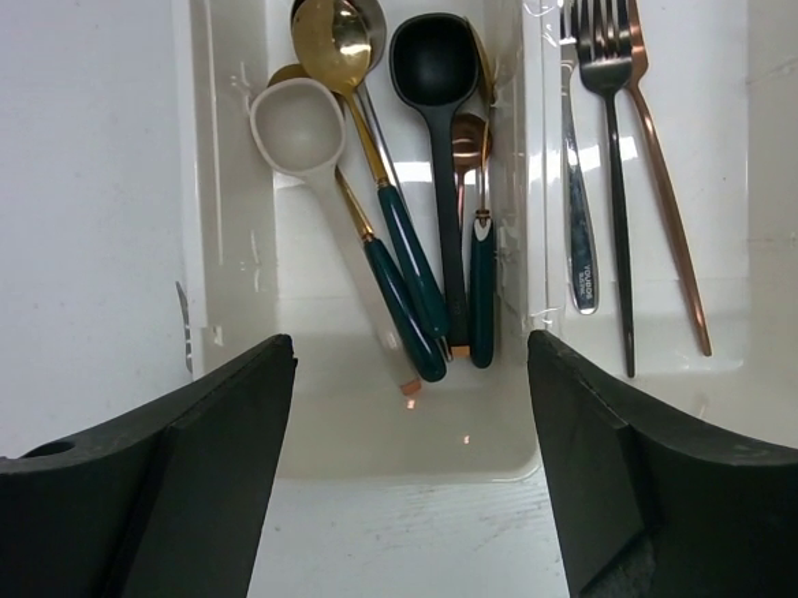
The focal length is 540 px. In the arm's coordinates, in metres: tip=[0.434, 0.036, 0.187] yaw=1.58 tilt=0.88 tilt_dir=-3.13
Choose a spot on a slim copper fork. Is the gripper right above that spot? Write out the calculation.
Slim copper fork: pixel (674, 225)
Going straight down, the gripper lands at: (422, 311)
Offset right in the image ≈ 0.138 m
Offset up in the image ≈ 0.044 m
Image right, in the arm's axes = (cos(yaw), sin(yaw)) = (cos(1.58), sin(1.58)) = (-0.009, 1.000)
Image up, in the arm's axes = (-sin(yaw), cos(yaw)) = (-1.000, -0.009)
Move = offset right × image right + offset up × image up = 0.138 × (-0.009, 1.000) + 0.044 × (-1.000, -0.009) = (-0.045, 0.138) m
Target = tip + move = (0.434, 0.036) + (-0.045, 0.138) = (0.389, 0.174) m
Distance to move = √((-0.045)² + 0.138²) = 0.145 m
Lined up (within 0.02 m)? 0.145 ≥ 0.02, so no
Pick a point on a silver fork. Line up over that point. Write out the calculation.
Silver fork: pixel (580, 235)
Going straight down, the gripper lands at: (422, 311)
Offset right in the image ≈ 0.085 m
Offset up in the image ≈ 0.039 m
Image right, in the arm's axes = (cos(yaw), sin(yaw)) = (cos(1.58), sin(1.58)) = (-0.009, 1.000)
Image up, in the arm's axes = (-sin(yaw), cos(yaw)) = (-1.000, -0.009)
Move = offset right × image right + offset up × image up = 0.085 × (-0.009, 1.000) + 0.039 × (-1.000, -0.009) = (-0.040, 0.085) m
Target = tip + move = (0.434, 0.036) + (-0.040, 0.085) = (0.394, 0.121) m
Distance to move = √((-0.040)² + 0.085²) = 0.094 m
Already lined up (within 0.02 m)? 0.094 ≥ 0.02, so no
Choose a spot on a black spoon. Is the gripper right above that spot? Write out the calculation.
Black spoon: pixel (433, 52)
Going straight down, the gripper lands at: (422, 311)
Offset right in the image ≈ 0.008 m
Offset up in the image ≈ 0.129 m
Image right, in the arm's axes = (cos(yaw), sin(yaw)) = (cos(1.58), sin(1.58)) = (-0.009, 1.000)
Image up, in the arm's axes = (-sin(yaw), cos(yaw)) = (-1.000, -0.009)
Move = offset right × image right + offset up × image up = 0.008 × (-0.009, 1.000) + 0.129 × (-1.000, -0.009) = (-0.129, 0.007) m
Target = tip + move = (0.434, 0.036) + (-0.129, 0.007) = (0.305, 0.043) m
Distance to move = √((-0.129)² + 0.007²) = 0.129 m
Lined up (within 0.02 m)? 0.129 ≥ 0.02, so no
